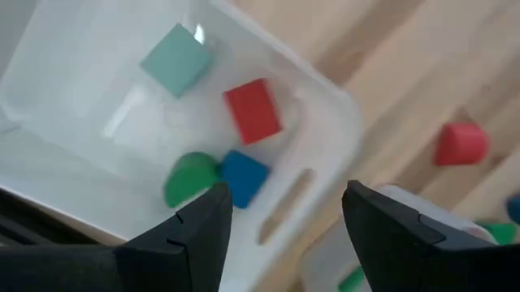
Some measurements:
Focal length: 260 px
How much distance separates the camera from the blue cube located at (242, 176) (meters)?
0.188

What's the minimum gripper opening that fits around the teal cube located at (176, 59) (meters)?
0.034

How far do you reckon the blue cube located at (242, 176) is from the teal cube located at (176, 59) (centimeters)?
9.3

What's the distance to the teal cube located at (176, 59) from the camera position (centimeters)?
17.9

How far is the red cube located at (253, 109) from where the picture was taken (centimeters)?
17.5

